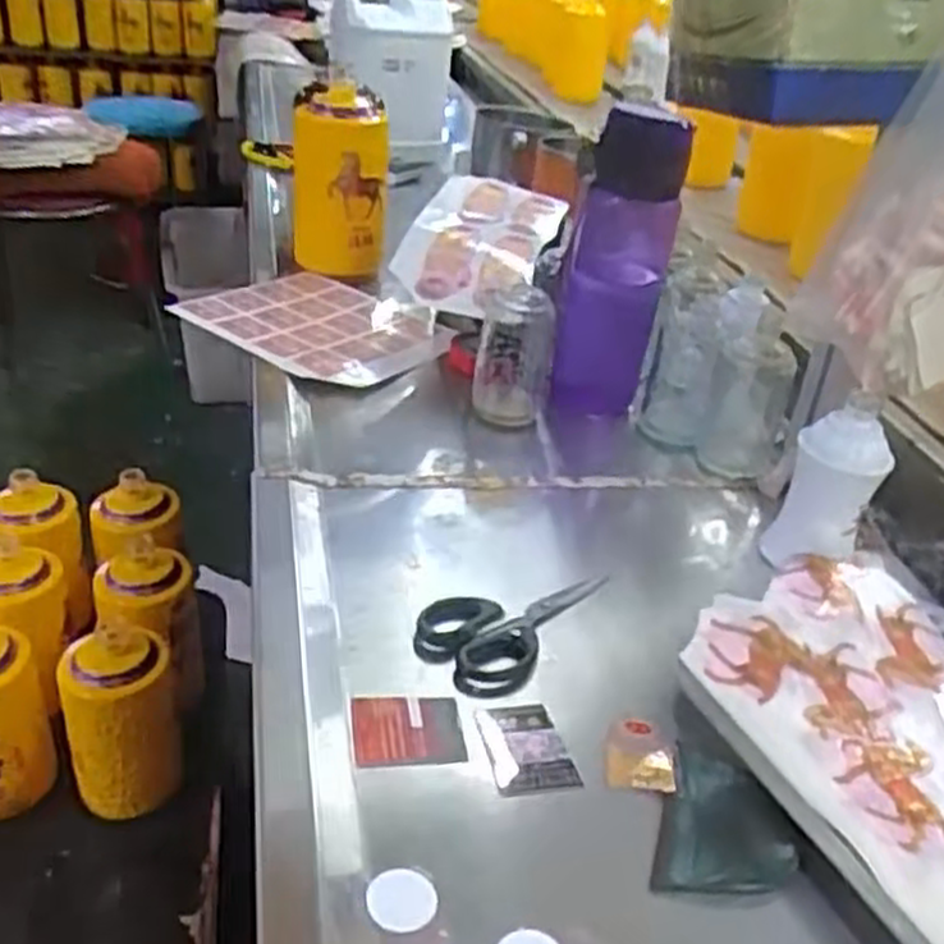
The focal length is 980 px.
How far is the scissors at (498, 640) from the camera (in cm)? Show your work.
Edges: (421, 610), (601, 586)
Physical size across the view ≈ 10.1 cm
Apparent size = √((601 - 421)² + (610 - 586)²) = 182 px
Depth = focal length × physical size / apparent size = 980 × 10.1 / 182 = 54.4 cm
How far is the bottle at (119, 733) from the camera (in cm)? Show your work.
Edges: (105, 625), (132, 819)
Physical size across the view ≈ 16.6 cm
Apparent size = √((132 - 105)² + (819 - 625)²) = 196 px
Depth = focal length × physical size / apparent size = 980 × 16.6 / 196 = 83.0 cm
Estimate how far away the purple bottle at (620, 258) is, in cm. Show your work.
Edges: (657, 106), (579, 413)
Physical size across the view ≈ 24.1 cm
Apparent size = √((657 - 579)² + (413 - 106)²) = 317 px
Depth = focal length × physical size / apparent size = 980 × 24.1 / 317 = 74.5 cm
